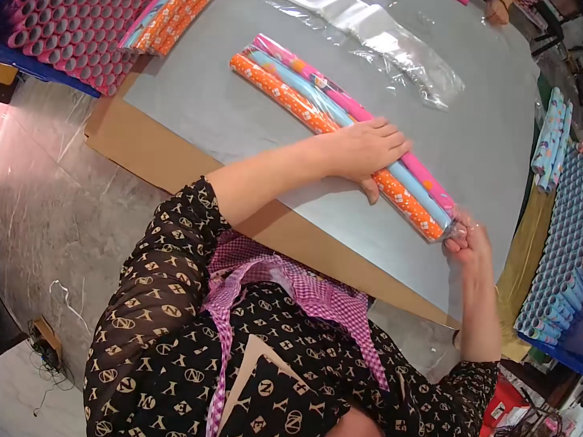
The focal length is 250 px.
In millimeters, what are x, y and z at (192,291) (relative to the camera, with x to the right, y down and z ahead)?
(-92, 67, 207)

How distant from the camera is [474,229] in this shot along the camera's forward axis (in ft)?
1.051

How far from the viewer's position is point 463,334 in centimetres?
31.3

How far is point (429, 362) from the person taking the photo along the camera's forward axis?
99.5 centimetres

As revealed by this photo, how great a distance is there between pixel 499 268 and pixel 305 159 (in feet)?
1.587

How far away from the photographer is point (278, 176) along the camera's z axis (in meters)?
0.296

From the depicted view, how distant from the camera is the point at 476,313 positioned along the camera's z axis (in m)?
0.299

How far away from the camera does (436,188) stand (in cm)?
36.1

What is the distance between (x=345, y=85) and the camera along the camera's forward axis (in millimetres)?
391

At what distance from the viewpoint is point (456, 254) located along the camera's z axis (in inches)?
13.85

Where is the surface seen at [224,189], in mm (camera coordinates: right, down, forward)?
(-81, -35, 289)

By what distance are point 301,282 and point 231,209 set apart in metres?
0.126

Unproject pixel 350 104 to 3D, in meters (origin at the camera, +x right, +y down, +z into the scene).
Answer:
(0.094, -0.182, 0.356)

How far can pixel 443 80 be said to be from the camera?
354mm
